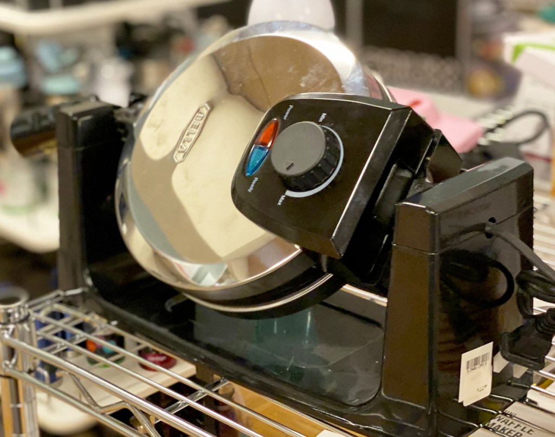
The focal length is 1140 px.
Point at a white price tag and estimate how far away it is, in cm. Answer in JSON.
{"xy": [476, 374], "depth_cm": 71.7}
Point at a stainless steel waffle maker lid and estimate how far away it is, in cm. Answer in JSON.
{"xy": [209, 157], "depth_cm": 78.8}
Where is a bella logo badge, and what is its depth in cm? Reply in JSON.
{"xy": [191, 133], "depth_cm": 80.4}
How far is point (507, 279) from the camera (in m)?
0.724
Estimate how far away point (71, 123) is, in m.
0.860
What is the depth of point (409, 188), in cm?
70.3
